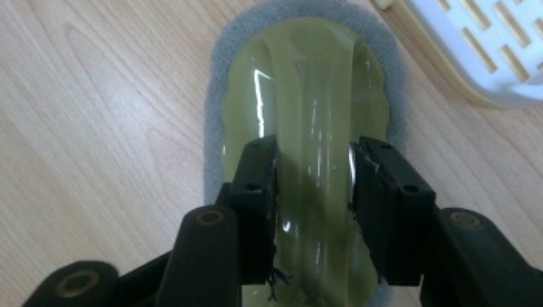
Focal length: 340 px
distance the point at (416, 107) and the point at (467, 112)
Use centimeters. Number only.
2.4

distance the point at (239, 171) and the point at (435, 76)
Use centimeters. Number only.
11.2

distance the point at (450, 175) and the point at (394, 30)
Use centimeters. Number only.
7.1

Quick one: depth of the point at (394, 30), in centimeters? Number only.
14.9

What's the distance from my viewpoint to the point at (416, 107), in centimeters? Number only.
15.0

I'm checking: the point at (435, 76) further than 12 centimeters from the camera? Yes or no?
Yes.

